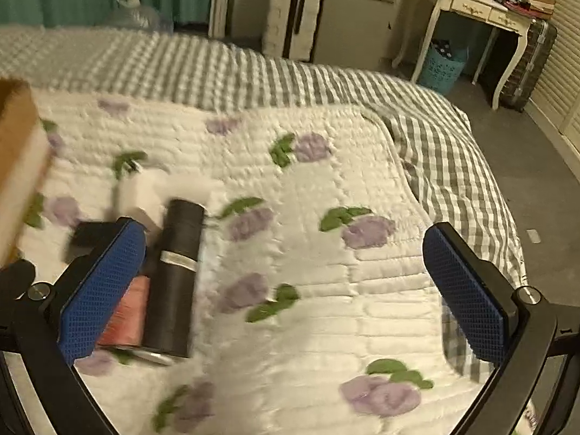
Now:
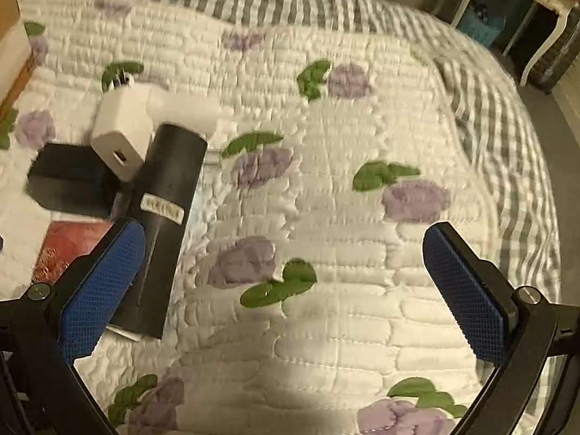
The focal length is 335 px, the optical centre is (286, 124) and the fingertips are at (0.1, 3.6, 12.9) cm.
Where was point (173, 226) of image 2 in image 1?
[187, 272]
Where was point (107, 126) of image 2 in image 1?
[128, 205]
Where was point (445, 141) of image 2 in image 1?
[395, 183]
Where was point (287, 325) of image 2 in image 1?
[281, 331]
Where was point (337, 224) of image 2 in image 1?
[310, 257]
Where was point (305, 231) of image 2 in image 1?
[287, 264]
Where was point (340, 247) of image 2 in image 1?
[314, 272]
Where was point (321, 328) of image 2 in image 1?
[306, 329]
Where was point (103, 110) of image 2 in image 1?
[122, 193]
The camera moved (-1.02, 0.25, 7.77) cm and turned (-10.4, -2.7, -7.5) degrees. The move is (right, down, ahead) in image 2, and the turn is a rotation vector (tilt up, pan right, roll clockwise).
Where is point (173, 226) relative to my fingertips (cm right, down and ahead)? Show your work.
Match in image 1: (187, 272)
Lens distortion: too large to triangulate
Depth ≈ 19.4 cm
Right of the camera ≈ -7.0 cm
Down from the camera ≈ 6.4 cm
From the fingertips = (right, down, depth) − fingertips = (-7.0, 6.4, 19.4) − (0.1, 3.6, 12.9) = (-7.1, 2.8, 6.5) cm
Would the fingertips close on that exact spot? no
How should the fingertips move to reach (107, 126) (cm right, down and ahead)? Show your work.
Match in image 1: (128, 205)
Lens distortion: too large to triangulate
Depth ≈ 20.0 cm
Right of the camera ≈ -11.9 cm
Down from the camera ≈ 0.2 cm
From the fingertips = (right, down, depth) − fingertips = (-11.9, 0.2, 20.0) − (0.1, 3.6, 12.9) = (-12.0, -3.4, 7.1) cm
Would the fingertips close on that exact spot? no
